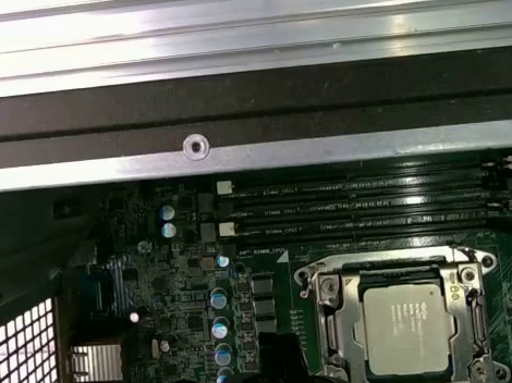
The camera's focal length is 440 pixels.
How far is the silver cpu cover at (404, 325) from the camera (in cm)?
21.9
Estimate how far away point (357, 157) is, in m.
0.08
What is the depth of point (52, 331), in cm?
19.4
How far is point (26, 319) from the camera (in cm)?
17.4
